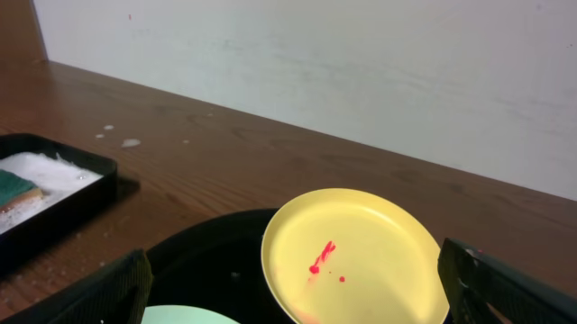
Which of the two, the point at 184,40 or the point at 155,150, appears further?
the point at 184,40

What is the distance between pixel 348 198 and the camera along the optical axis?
0.356 metres

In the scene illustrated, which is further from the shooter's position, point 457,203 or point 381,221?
point 457,203

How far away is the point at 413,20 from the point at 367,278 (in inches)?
16.59

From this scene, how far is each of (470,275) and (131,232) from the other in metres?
0.337

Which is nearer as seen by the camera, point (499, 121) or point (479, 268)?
point (479, 268)

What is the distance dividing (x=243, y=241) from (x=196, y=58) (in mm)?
490

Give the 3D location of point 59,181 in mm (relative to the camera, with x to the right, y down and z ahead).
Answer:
(-285, 26, 366)

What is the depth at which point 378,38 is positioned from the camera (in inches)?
20.15

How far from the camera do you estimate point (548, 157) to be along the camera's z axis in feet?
1.654

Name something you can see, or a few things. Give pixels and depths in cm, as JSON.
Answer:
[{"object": "yellow plate", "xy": [361, 252], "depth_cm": 31.6}, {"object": "tray", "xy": [207, 256], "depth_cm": 30.3}]

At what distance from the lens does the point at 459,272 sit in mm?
83

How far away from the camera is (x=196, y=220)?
1.168 ft

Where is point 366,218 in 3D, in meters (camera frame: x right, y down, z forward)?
(0.096, 0.069, 0.348)

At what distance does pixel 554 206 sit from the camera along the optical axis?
49.1 centimetres

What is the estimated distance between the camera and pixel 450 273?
8.8 cm

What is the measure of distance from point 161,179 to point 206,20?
0.380m

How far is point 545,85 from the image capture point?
465 millimetres
